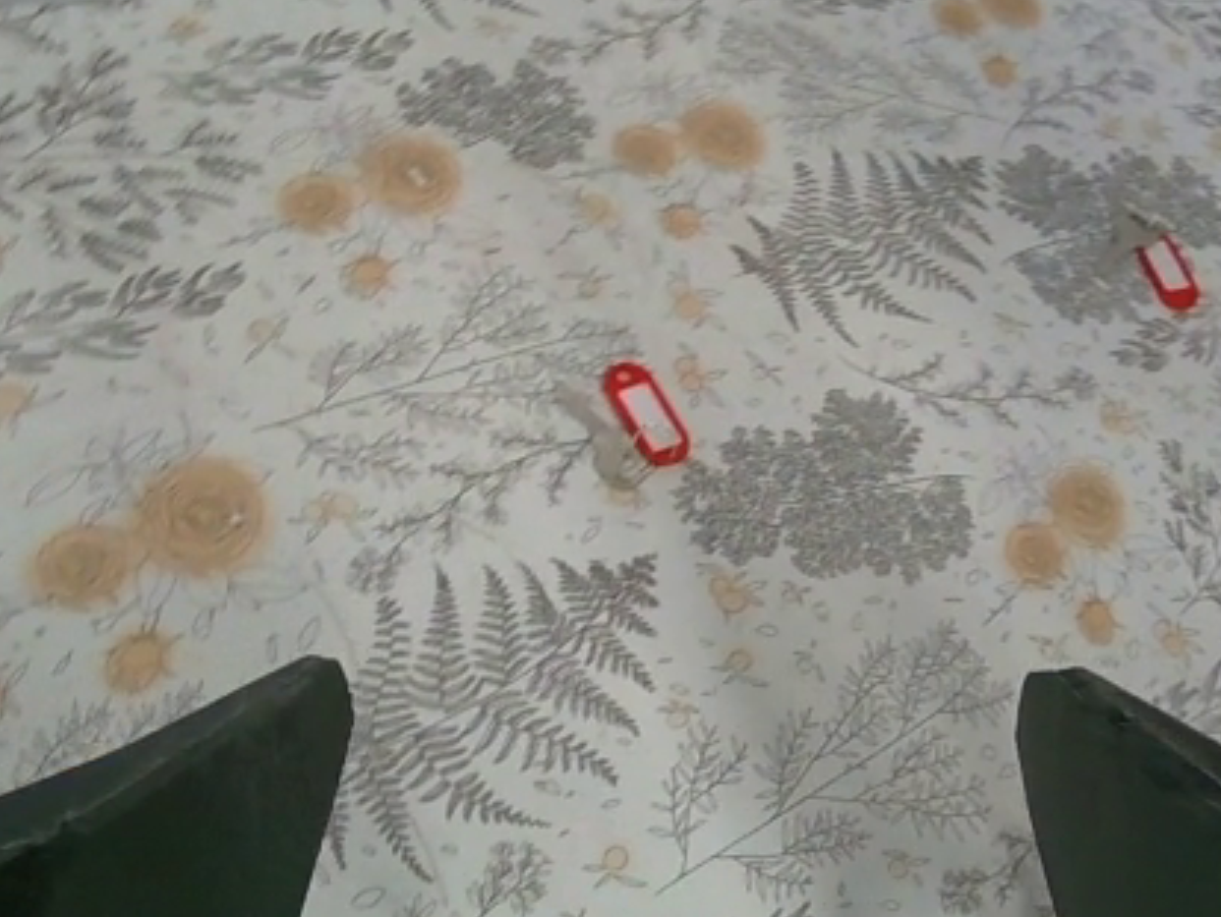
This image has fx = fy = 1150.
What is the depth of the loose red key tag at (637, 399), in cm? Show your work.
Real size ≈ 5.1 cm
Endpoints: (614, 363), (679, 465)
Apparent size = √((679 − 614)² + (465 − 363)²) = 121 px
Distance from the camera = focal length × real size / apparent size = 1150 × 5.1 / 121 = 48.5 cm
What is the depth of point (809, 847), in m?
0.420
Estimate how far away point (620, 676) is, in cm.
42.4
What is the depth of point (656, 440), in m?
0.459
